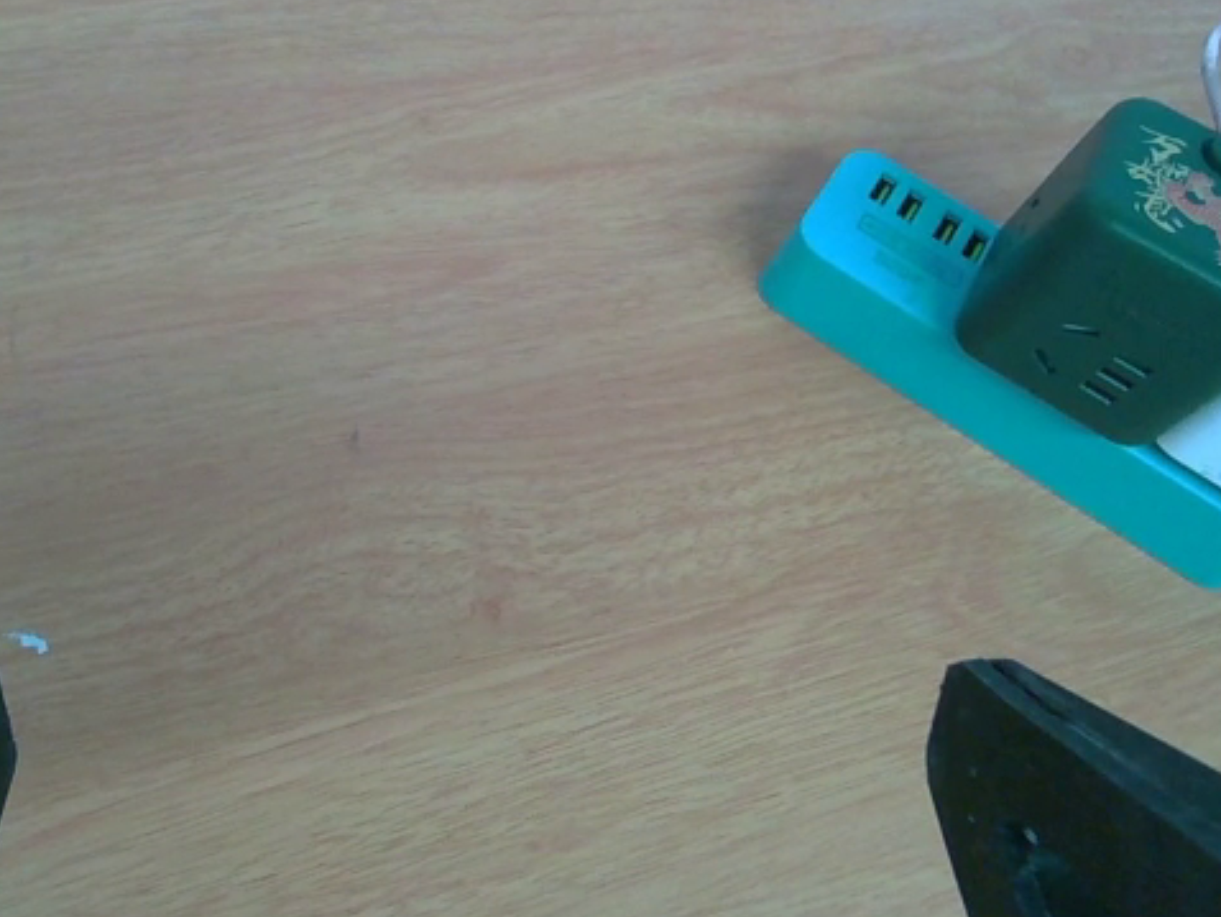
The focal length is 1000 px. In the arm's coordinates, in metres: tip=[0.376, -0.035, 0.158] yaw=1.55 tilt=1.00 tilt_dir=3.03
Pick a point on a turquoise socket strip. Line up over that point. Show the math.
Turquoise socket strip: at (872, 274)
Spot straight below the gripper: (375, 848)
Error right in the picture ≈ 0.130 m
Error up in the picture ≈ 0.148 m
Picture right, in the arm's axes = (cos(yaw), sin(yaw)) = (cos(1.55), sin(1.55)) = (0.021, 1.000)
Picture up, in the arm's axes = (-sin(yaw), cos(yaw)) = (-1.000, 0.021)
Move = error right × picture right + error up × picture up = 0.130 × (0.021, 1.000) + 0.148 × (-1.000, 0.021) = (-0.145, 0.133) m
Goal = tip + move = (0.376, -0.035) + (-0.145, 0.133) = (0.231, 0.098) m
Length of the move = √((-0.145)² + 0.133²) = 0.197 m
Lined up before the move (within 0.02 m)? 0.197 ≥ 0.02, so no
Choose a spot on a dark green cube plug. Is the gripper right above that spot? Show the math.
Dark green cube plug: at (1127, 297)
Spot straight below the gripper: (375, 848)
Error right in the picture ≈ 0.163 m
Error up in the picture ≈ 0.113 m
Picture right, in the arm's axes = (cos(yaw), sin(yaw)) = (cos(1.55), sin(1.55)) = (0.021, 1.000)
Picture up, in the arm's axes = (-sin(yaw), cos(yaw)) = (-1.000, 0.021)
Move = error right × picture right + error up × picture up = 0.163 × (0.021, 1.000) + 0.113 × (-1.000, 0.021) = (-0.110, 0.165) m
Goal = tip + move = (0.376, -0.035) + (-0.110, 0.165) = (0.266, 0.130) m
Length of the move = √((-0.110)² + 0.165²) = 0.198 m
Lined up (within 0.02 m)? 0.198 ≥ 0.02, so no
